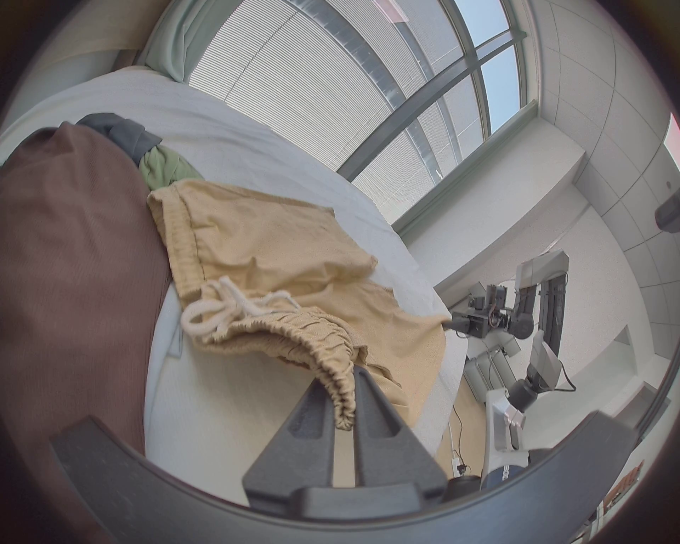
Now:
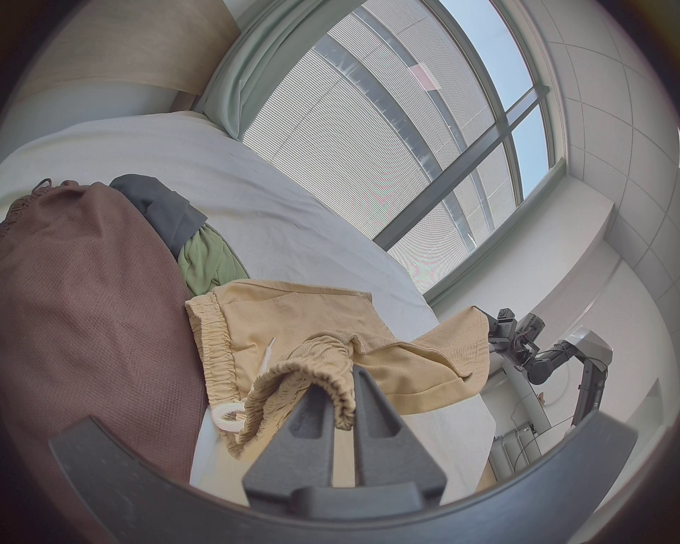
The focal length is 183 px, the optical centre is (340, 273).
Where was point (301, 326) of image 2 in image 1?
[262, 222]
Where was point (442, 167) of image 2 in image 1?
[407, 97]
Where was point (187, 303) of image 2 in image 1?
[149, 196]
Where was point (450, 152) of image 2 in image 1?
[418, 84]
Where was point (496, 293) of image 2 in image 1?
[461, 225]
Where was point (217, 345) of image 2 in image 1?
[179, 223]
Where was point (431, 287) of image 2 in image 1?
[398, 218]
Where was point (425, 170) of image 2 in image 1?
[389, 101]
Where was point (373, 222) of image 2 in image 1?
[334, 154]
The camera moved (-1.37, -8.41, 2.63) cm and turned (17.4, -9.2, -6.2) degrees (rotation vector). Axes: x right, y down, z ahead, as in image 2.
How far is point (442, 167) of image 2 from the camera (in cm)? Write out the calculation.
Same point in image 1: (407, 97)
Lens distortion: too large to triangulate
Estimated depth ≈ 126.6 cm
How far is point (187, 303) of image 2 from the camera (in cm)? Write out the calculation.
Same point in image 1: (149, 196)
Lens distortion: too large to triangulate
Estimated depth ≈ 14.8 cm
